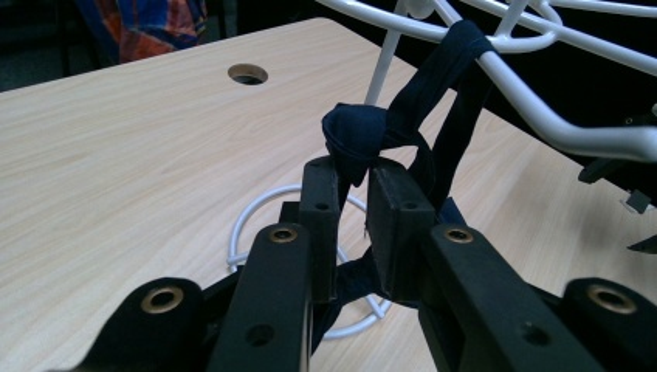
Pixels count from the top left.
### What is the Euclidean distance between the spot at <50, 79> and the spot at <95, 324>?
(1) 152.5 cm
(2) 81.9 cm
(1)

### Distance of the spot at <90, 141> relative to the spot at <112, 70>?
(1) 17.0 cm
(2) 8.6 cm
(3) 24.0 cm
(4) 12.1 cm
(4)

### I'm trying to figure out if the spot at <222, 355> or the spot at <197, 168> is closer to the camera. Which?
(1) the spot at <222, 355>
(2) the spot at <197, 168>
(1)

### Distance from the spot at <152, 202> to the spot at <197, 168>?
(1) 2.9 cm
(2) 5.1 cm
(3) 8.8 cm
(2)

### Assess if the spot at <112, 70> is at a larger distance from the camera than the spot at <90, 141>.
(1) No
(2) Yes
(2)

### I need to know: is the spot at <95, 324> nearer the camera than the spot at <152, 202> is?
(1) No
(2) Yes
(2)

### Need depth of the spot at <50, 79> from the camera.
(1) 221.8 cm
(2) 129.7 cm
(2)

